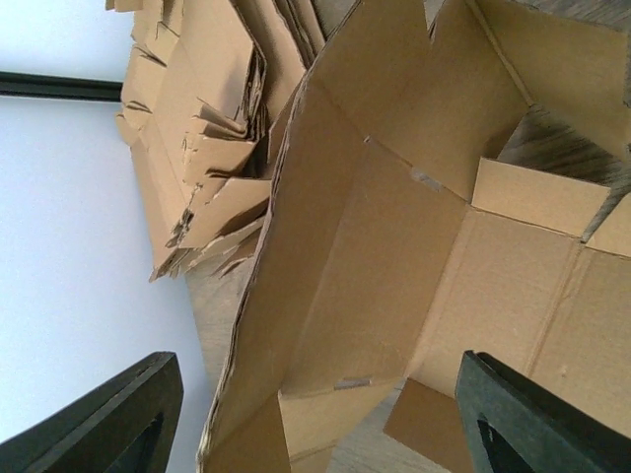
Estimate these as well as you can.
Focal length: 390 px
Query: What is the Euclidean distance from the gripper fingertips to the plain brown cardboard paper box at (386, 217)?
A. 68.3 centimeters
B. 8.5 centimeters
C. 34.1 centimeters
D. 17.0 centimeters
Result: B. 8.5 centimeters
